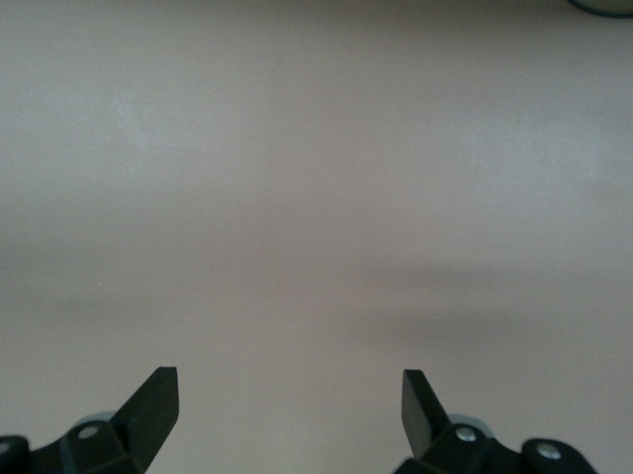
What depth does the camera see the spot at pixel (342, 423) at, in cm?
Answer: The depth is 59 centimetres.
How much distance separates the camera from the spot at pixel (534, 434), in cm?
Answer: Maybe 61 centimetres.
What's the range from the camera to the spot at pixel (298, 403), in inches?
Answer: Somewhere near 23 inches.
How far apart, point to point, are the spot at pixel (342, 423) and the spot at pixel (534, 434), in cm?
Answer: 31 centimetres
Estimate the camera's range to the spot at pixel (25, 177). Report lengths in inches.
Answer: I'd estimate 20 inches.
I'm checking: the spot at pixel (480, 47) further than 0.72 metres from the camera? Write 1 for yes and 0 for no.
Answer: 0
